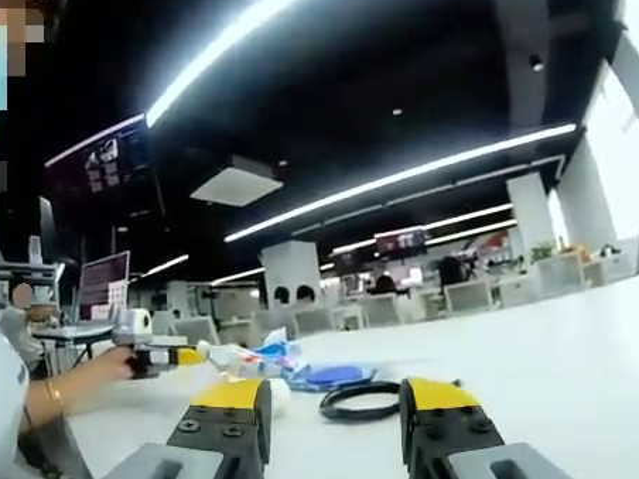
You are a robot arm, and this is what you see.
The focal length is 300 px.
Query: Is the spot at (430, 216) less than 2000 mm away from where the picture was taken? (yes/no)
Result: no
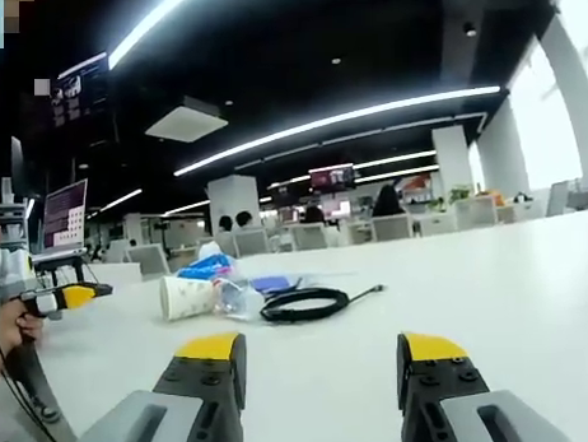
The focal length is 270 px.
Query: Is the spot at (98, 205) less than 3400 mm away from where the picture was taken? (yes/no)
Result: no
